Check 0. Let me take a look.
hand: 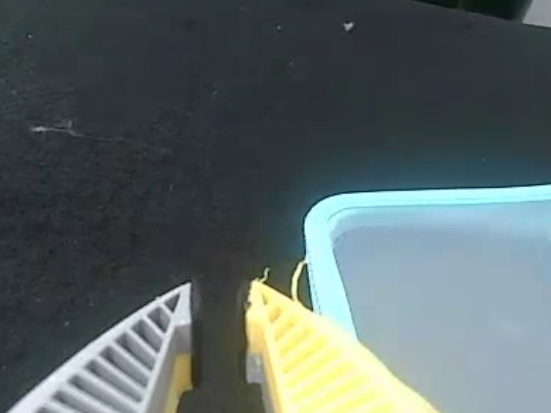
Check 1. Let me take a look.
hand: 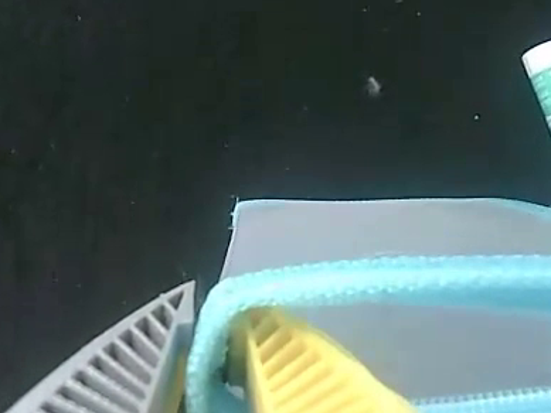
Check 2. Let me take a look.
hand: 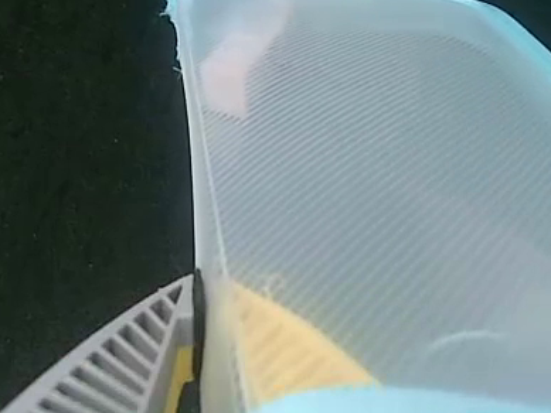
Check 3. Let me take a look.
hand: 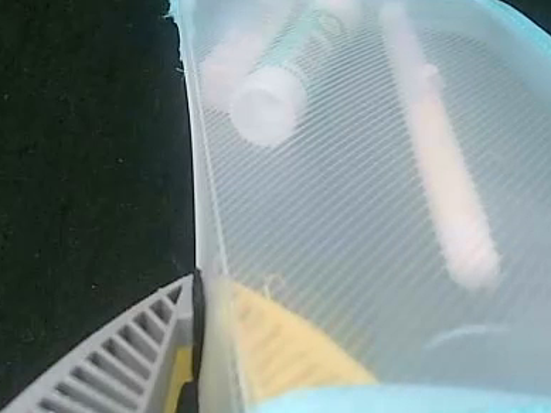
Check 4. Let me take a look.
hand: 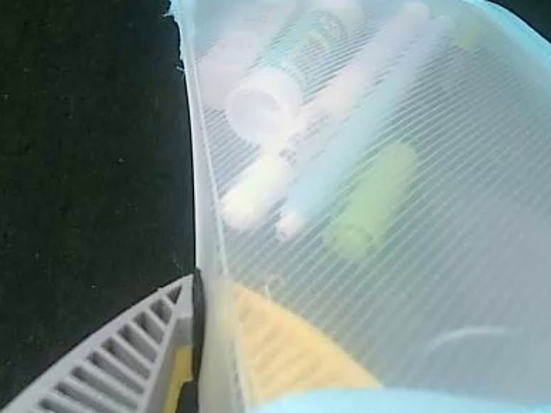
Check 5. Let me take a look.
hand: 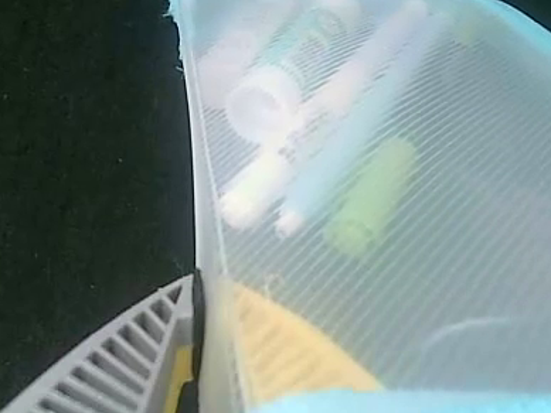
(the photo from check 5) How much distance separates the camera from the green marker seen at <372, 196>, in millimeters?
229
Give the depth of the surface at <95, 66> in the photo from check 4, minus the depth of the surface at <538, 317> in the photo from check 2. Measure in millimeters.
43
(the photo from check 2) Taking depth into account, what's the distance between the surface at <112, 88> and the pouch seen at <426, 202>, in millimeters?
124
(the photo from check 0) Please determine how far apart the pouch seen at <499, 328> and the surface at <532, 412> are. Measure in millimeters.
37
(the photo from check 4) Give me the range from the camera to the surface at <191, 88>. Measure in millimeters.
235
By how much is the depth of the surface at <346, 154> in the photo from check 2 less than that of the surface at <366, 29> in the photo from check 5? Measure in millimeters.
38
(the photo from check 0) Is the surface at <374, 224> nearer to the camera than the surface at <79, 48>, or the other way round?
surface at <374, 224>
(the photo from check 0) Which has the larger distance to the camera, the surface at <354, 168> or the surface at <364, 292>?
surface at <354, 168>
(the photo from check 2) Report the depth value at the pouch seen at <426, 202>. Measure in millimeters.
214
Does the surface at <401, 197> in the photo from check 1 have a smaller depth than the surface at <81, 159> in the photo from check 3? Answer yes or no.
no
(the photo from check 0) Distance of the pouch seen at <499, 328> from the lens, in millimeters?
267
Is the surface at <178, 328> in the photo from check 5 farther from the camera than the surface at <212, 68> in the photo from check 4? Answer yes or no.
no
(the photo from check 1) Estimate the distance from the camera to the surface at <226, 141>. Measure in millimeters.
296
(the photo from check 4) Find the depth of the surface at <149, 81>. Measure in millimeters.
241
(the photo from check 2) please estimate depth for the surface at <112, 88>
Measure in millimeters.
245
